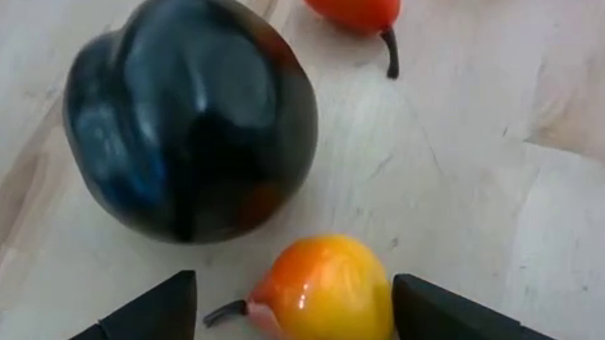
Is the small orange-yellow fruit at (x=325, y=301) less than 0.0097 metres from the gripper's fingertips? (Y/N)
N
